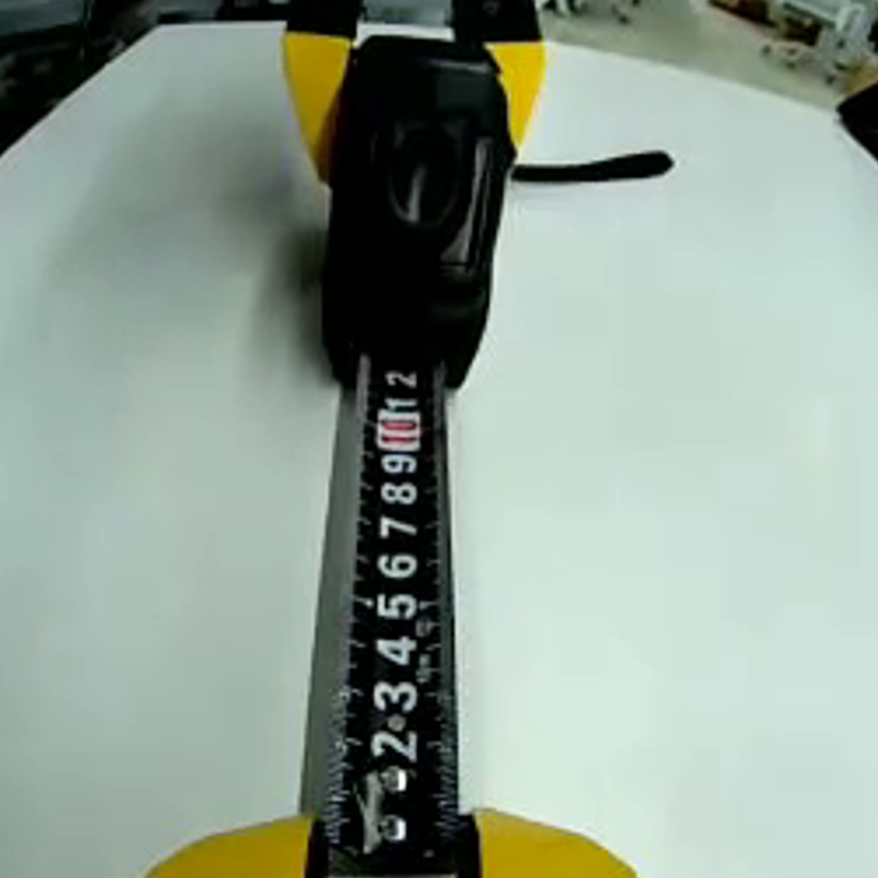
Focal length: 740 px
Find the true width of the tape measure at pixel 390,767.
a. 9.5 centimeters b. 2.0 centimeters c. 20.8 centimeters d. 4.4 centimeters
b.
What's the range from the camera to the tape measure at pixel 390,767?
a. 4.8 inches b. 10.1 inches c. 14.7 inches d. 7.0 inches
a.
